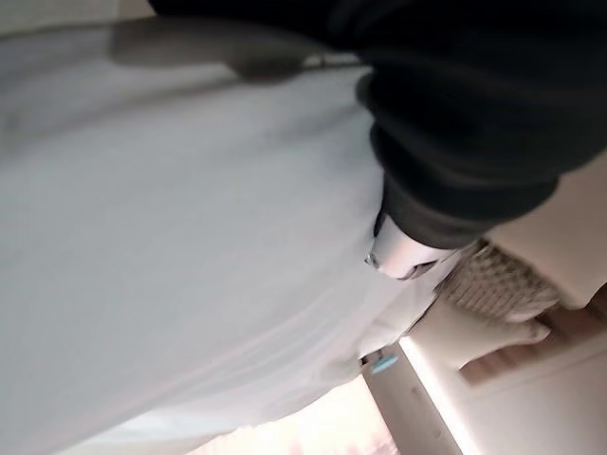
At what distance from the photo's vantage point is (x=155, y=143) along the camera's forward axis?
67mm

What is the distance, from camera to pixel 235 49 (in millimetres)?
82

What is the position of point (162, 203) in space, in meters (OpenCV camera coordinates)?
(-0.038, -0.011, 0.076)

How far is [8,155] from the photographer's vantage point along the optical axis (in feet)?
0.198

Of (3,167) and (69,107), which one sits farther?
(69,107)

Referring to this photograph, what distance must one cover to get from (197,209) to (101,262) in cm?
2.6

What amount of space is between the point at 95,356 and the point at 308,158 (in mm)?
88

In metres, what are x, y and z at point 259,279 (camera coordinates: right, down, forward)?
(-0.018, 0.013, 0.108)

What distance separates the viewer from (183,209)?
0.262 ft

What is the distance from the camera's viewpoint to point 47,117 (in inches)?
3.00

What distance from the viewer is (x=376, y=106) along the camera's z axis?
0.083m

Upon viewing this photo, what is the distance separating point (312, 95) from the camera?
0.265ft

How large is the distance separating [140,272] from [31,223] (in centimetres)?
2.7

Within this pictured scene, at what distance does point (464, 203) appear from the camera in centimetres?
9.0

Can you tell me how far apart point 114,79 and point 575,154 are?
4.73 inches

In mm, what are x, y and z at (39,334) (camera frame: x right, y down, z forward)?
(-70, 23, 76)

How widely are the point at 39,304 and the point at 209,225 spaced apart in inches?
1.74

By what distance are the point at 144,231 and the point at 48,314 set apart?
0.031m

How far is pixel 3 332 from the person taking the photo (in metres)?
0.071

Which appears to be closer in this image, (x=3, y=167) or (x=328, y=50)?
(x=3, y=167)
